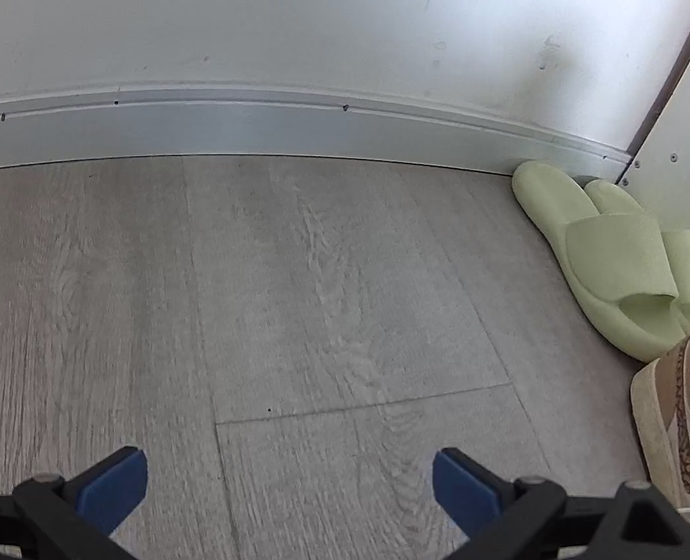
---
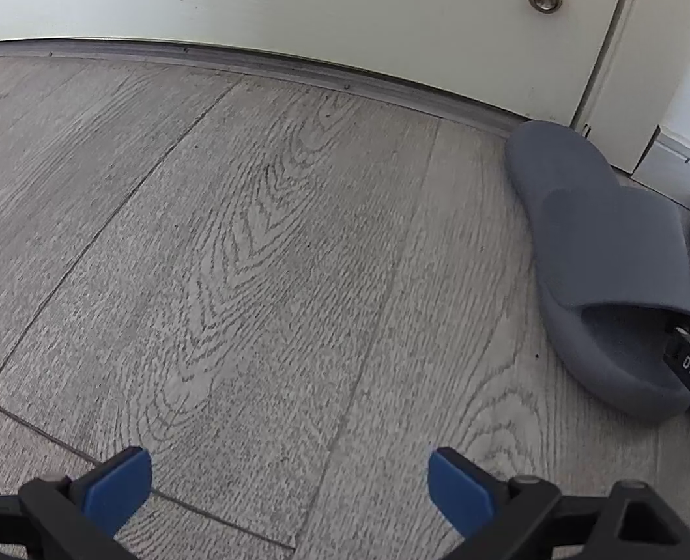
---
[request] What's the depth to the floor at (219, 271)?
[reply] 300 millimeters.
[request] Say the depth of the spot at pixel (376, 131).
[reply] 416 millimeters.
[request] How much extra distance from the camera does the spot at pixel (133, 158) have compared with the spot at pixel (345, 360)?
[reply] 92 millimeters.
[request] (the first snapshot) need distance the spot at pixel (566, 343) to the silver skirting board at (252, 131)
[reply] 318 millimeters.
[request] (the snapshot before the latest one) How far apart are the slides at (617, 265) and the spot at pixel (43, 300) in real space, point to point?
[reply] 444 millimeters.
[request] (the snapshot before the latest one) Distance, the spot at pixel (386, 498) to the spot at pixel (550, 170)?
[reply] 412 millimeters.
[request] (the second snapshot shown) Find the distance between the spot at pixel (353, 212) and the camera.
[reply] 347 millimeters.
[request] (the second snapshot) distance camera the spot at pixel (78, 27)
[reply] 473 millimeters.
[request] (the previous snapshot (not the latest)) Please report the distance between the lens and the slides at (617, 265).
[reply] 379 millimeters.
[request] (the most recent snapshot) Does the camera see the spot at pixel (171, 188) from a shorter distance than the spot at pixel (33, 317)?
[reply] No.
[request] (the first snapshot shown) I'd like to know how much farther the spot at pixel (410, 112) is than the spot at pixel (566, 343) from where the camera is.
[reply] 68 millimeters.
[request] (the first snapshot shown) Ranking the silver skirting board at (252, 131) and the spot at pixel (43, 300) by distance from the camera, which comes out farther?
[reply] The silver skirting board at (252, 131).
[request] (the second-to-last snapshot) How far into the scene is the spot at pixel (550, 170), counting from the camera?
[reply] 503 millimeters.
